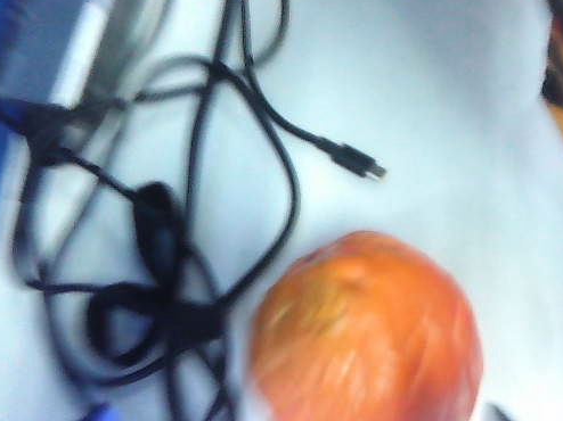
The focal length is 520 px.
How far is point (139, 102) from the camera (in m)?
0.258
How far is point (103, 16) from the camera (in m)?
0.250
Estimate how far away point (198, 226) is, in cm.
23.9
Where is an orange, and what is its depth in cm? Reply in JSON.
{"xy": [366, 353], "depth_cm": 13.8}
